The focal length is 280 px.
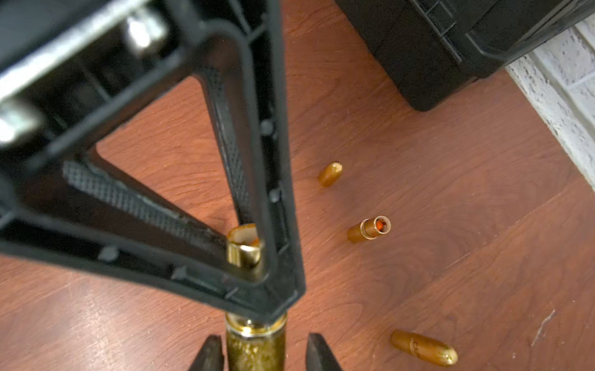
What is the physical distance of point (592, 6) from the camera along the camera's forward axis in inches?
13.10

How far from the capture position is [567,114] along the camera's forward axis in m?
0.44

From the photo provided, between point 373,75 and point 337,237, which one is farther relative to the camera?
point 373,75

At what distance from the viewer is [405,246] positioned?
33.4 centimetres

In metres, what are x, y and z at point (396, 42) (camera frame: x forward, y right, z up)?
(0.357, 0.115, 0.160)

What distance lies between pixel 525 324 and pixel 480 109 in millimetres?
254

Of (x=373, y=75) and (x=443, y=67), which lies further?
(x=373, y=75)

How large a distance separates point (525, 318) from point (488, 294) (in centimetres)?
4.7

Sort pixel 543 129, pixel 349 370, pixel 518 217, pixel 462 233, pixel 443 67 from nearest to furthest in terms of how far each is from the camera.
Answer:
pixel 349 370 → pixel 443 67 → pixel 462 233 → pixel 518 217 → pixel 543 129

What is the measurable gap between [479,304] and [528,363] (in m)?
0.07

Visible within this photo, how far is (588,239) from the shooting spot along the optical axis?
1.295ft

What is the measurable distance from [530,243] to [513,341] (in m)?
0.11

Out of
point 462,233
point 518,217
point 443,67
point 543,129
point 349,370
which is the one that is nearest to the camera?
point 349,370

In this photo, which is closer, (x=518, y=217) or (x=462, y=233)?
(x=462, y=233)

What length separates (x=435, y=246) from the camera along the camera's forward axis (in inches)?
13.50

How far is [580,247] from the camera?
38.9 centimetres

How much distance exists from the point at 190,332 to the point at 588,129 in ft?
1.83

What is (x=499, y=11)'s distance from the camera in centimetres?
26.5

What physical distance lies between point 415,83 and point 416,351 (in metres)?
0.28

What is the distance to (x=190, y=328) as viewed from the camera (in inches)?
10.12

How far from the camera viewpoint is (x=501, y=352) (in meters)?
0.33

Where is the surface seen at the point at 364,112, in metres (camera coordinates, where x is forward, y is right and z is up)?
(0.374, 0.082, 0.086)

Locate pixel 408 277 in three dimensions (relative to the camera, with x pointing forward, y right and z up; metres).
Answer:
(0.324, 0.120, -0.094)
